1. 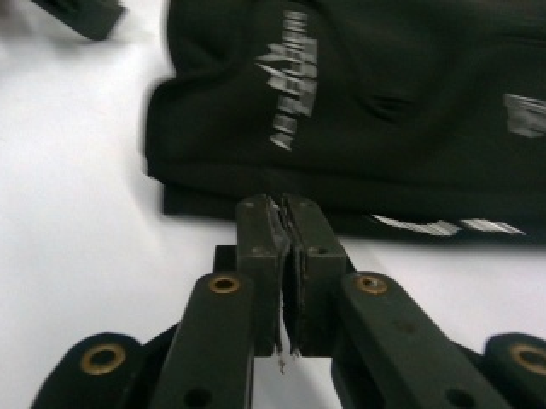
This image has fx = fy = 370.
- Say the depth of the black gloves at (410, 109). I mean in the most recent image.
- Around 12.0 cm
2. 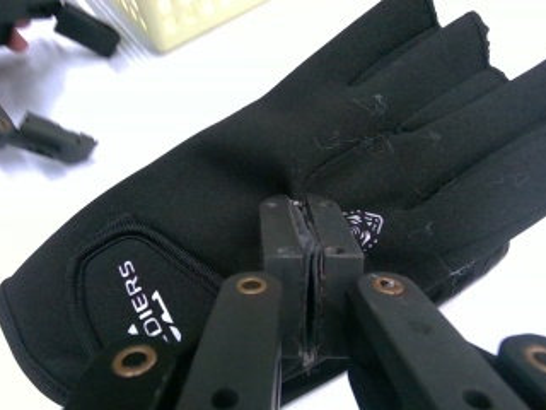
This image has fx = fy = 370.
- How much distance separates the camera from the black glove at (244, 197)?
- Around 16.7 cm
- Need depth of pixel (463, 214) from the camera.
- Around 16.4 cm
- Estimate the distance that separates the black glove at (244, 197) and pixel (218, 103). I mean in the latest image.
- Around 10.7 cm
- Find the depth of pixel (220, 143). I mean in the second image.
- Around 16.9 cm
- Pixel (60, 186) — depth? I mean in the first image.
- Around 13.4 cm
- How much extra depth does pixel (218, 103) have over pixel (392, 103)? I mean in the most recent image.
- Around 6.5 cm
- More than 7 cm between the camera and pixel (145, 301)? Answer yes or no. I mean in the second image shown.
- Yes
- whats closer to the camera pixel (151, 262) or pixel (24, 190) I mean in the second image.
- Pixel (151, 262)
